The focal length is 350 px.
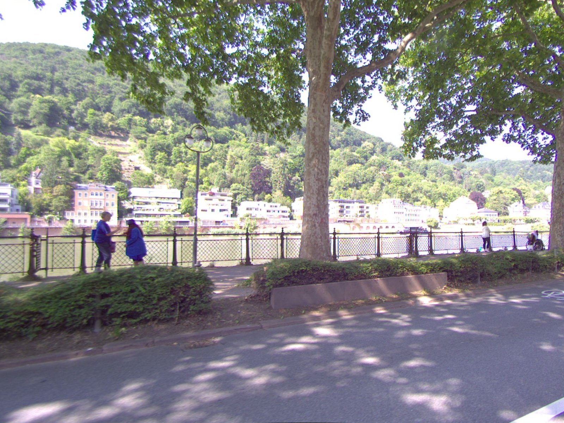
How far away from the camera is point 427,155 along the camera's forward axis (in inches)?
872

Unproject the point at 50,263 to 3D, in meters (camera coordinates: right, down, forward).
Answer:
(-6.49, 1.42, 10.28)

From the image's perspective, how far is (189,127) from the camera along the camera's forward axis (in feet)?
30.0

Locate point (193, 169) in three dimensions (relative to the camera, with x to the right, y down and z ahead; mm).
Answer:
(-2282, -1057, 9222)

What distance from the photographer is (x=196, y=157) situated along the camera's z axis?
9173 mm

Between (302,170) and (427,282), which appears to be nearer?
(427,282)

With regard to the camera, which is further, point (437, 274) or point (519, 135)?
point (519, 135)

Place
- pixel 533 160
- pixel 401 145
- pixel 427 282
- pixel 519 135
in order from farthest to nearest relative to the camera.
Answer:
pixel 533 160 → pixel 519 135 → pixel 401 145 → pixel 427 282

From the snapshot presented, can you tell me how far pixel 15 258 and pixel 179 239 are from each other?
4.16m

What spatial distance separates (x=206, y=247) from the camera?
39.4 ft

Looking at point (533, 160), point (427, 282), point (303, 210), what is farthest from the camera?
point (533, 160)

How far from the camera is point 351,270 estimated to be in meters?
6.91

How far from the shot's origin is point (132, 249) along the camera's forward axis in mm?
10376

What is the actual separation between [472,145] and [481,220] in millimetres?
5370

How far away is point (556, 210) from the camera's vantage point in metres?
14.1

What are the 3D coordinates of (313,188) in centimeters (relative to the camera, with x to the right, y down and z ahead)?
(82, -58, 898)

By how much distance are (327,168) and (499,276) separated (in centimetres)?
539

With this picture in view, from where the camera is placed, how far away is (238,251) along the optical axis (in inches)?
499

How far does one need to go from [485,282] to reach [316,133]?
5.62 meters

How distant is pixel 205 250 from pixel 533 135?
2389 centimetres

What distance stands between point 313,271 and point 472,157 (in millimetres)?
21036

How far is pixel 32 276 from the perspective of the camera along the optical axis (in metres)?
9.34

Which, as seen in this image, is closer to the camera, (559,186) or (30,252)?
(30,252)
